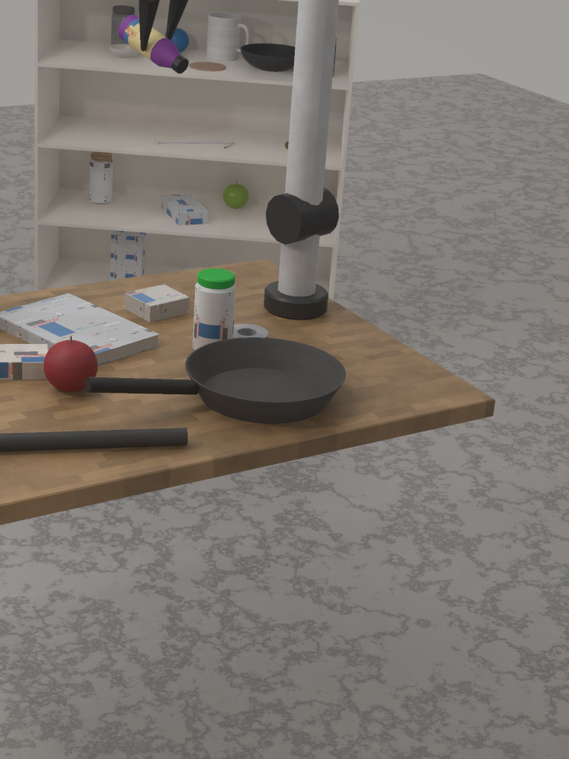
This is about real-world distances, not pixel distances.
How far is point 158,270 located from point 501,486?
124.9 cm

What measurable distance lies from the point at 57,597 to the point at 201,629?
1.048 ft

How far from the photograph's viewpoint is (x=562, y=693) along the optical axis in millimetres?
2884

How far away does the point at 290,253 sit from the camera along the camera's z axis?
2.46 m

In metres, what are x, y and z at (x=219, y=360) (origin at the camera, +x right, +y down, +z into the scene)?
(-0.100, -0.029, 2.254)

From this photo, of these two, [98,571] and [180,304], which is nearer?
[180,304]

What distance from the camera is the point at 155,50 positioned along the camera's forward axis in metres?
2.60

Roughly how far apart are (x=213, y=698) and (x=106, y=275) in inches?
68.43

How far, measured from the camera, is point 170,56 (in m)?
2.60

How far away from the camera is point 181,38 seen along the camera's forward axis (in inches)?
156.53

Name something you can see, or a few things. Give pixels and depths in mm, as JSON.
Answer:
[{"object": "jar", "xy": [213, 307], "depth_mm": 2275}, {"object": "bottle", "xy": [155, 45], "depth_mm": 2601}]

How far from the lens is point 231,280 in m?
2.27

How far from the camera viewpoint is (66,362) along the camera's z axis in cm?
211.9

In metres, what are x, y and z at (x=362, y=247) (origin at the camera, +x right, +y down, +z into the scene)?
(0.284, -0.480, 5.314)

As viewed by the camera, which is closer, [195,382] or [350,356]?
[195,382]

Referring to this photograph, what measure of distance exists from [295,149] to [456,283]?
8.834 ft

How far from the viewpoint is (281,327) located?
245.2cm

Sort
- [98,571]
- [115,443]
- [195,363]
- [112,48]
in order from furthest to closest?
[112,48], [98,571], [195,363], [115,443]
